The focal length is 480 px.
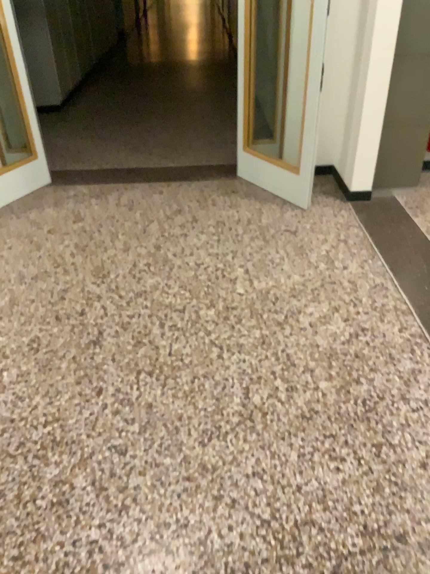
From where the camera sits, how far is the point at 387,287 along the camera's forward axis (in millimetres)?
2957

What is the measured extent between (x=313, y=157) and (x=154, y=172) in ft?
4.94

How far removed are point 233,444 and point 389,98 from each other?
2.84 meters

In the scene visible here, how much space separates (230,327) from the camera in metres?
2.70

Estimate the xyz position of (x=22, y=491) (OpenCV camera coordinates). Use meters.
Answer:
(-0.76, 0.83, 1.92)

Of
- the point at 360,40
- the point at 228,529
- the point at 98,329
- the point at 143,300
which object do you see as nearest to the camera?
the point at 228,529

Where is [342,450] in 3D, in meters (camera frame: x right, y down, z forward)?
(0.54, 0.71, 2.02)

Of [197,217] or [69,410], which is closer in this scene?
[69,410]

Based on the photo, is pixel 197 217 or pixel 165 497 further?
pixel 197 217

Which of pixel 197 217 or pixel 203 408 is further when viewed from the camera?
pixel 197 217

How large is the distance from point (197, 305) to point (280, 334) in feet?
1.76

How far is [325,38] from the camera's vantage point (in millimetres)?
3611

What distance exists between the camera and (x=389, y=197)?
4008mm

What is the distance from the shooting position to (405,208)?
3826mm

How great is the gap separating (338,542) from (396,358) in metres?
1.03

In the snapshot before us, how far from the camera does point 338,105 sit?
4074 millimetres

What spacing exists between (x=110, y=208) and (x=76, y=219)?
300 mm

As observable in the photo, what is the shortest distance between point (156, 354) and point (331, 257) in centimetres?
141

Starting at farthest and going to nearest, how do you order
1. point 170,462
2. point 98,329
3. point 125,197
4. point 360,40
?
point 125,197, point 360,40, point 98,329, point 170,462

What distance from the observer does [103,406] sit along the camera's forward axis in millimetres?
2258

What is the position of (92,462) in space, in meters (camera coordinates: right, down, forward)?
(-0.51, 0.76, 2.01)

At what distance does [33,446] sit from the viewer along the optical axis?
82.0 inches

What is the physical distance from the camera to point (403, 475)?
1924mm
